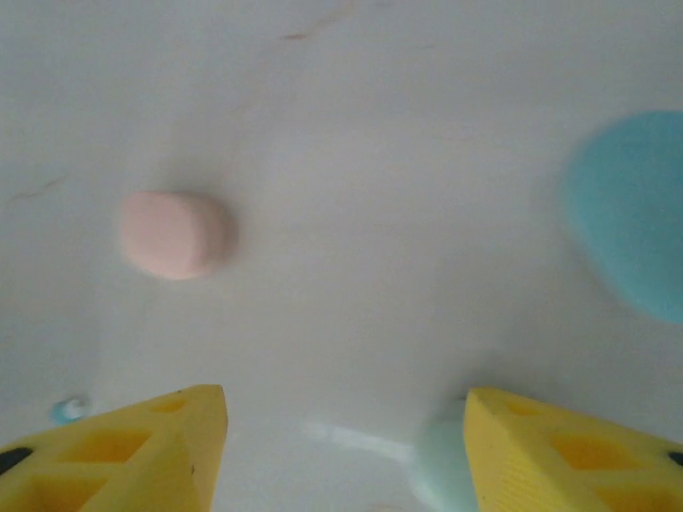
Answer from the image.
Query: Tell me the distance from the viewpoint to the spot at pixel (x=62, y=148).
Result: The depth is 10.5 inches.
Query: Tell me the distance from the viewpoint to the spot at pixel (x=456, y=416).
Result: The depth is 6.4 inches.
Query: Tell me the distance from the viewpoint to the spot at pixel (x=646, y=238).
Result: The depth is 4.3 inches.
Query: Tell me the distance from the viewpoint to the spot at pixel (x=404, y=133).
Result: The depth is 6.4 inches.
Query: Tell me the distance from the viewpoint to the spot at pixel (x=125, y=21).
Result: The depth is 8.9 inches.
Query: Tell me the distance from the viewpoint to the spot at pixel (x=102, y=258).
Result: The depth is 10.2 inches.
